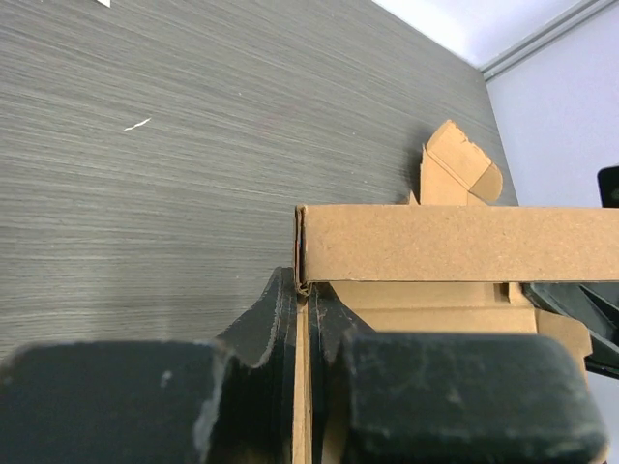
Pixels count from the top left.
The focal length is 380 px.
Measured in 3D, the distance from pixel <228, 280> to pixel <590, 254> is 9.9 inches.
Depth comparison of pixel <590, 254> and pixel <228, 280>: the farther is pixel <228, 280>.
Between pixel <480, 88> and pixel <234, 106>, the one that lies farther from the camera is pixel <480, 88>.
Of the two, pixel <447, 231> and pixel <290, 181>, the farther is pixel <290, 181>.
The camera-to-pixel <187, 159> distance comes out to 12.5 inches.
